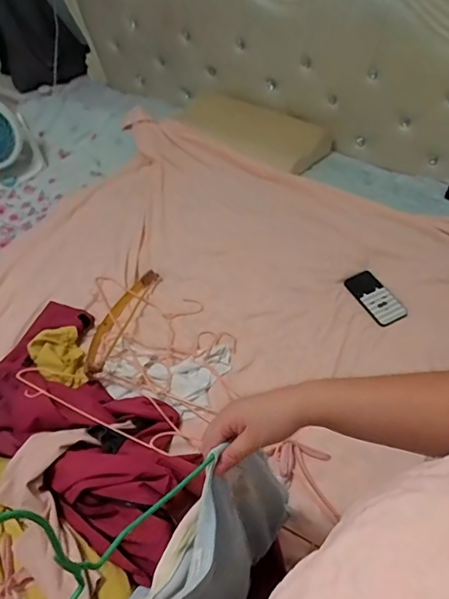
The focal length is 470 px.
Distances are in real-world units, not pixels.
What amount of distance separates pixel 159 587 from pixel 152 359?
565mm

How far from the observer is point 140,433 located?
2.778 ft

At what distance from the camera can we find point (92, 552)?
68.9 cm

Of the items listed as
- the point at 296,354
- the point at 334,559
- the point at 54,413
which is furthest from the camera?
the point at 296,354

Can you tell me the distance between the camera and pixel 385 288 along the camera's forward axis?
1072mm

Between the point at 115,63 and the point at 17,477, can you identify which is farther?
the point at 115,63

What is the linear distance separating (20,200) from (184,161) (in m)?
0.461

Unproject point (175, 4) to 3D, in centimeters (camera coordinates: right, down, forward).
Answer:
(-13.5, -83.6, 144.1)

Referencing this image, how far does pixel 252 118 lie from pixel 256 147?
98mm

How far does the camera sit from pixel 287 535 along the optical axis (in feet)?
2.427

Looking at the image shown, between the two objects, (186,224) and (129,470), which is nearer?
(129,470)

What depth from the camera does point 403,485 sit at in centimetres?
24.9

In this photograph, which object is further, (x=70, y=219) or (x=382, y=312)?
(x=70, y=219)

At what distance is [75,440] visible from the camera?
0.779 m

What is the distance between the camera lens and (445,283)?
3.414 ft

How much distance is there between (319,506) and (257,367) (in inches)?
12.19

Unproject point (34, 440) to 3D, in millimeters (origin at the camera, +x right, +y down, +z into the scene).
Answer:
(-324, 242, 795)

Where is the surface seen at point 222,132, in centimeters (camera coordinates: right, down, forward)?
(-0.4, -54.8, 162.6)

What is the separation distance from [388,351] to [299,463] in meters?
0.350

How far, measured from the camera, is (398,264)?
1084 mm

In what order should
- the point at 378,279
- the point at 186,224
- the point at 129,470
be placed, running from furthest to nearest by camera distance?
the point at 186,224 → the point at 378,279 → the point at 129,470

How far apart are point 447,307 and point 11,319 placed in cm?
98.1

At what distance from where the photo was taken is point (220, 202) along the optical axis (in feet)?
4.151
